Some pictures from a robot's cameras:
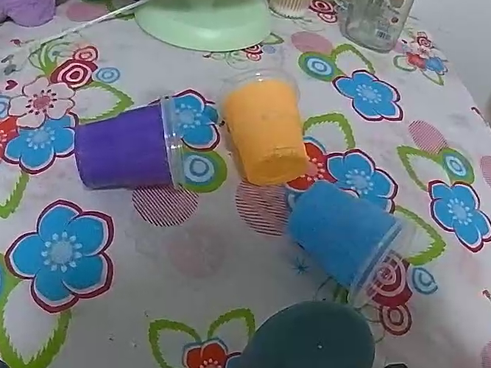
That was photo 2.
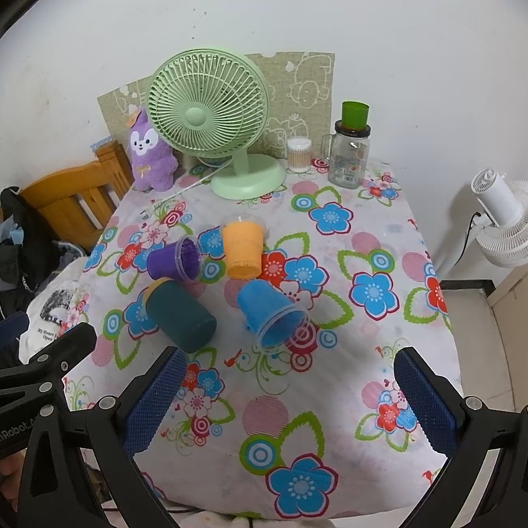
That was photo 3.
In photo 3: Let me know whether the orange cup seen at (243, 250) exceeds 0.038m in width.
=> Yes
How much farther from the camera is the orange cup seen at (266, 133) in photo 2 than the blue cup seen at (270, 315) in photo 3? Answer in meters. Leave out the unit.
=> 0.07
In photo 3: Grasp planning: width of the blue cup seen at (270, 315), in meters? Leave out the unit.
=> 0.06
